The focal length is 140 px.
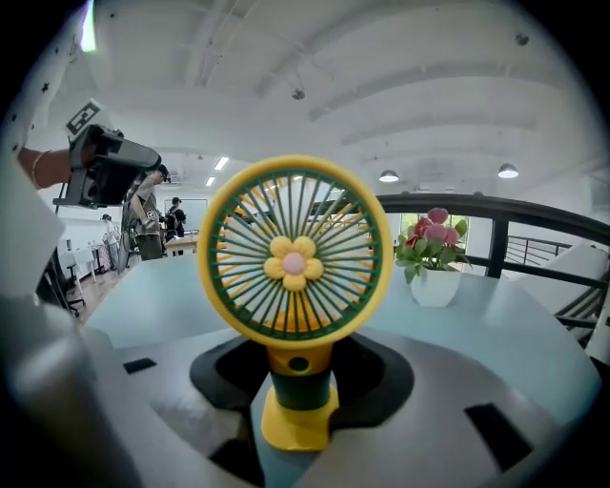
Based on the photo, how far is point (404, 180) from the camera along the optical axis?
4.810 meters

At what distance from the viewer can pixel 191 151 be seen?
1757mm

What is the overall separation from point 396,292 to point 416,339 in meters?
0.141

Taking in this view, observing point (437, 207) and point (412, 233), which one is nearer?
point (412, 233)

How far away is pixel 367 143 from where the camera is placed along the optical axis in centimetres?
349.6

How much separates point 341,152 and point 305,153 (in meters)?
1.467

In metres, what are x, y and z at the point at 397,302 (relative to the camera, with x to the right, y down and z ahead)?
(0.166, 0.097, 0.223)

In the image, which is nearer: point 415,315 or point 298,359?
point 298,359

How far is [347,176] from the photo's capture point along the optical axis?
0.204 feet

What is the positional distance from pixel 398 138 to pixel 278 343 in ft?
16.466

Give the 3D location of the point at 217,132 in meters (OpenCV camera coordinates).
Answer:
(-1.585, -2.102, 1.964)

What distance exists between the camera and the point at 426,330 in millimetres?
143

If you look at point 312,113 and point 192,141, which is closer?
point 192,141

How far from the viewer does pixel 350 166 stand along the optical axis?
4.614 meters

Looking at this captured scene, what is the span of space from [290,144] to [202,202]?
296.9 cm

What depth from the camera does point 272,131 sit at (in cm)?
266.1

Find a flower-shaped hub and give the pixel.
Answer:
(295, 262)

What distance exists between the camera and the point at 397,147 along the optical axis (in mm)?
3355
